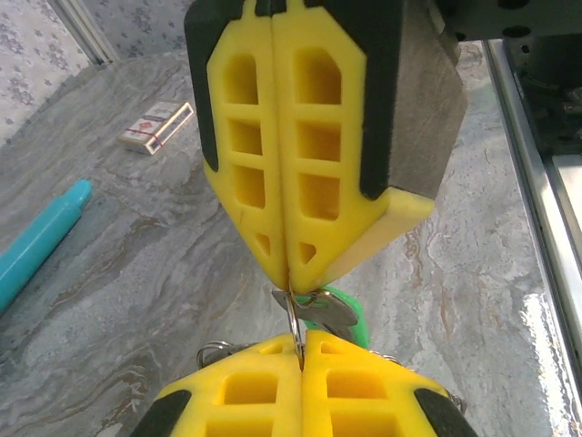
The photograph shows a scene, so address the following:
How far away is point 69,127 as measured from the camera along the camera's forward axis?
1.826ft

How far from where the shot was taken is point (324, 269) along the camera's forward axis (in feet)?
0.27

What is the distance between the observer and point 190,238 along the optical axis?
0.34 meters

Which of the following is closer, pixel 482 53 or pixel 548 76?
pixel 548 76

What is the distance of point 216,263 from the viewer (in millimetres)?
318

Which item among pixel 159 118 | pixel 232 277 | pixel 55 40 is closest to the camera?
pixel 232 277

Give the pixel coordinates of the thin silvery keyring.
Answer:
(296, 320)

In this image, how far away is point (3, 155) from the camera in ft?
1.83

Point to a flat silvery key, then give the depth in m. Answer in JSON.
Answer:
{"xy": [338, 312], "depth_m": 0.099}

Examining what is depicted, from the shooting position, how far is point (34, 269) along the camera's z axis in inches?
14.20

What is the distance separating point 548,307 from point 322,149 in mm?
231

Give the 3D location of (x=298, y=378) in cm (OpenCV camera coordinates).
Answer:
(0.1, 3.0, 6.8)

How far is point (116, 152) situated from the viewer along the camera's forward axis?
0.47 m

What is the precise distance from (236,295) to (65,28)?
73.0 cm

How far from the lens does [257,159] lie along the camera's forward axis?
81mm

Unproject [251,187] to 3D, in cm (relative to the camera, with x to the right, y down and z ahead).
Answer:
(-1.1, -0.8, 9.0)

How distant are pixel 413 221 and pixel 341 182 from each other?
2.1cm

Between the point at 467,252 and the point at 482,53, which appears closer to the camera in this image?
the point at 467,252

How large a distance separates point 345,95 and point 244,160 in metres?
0.03
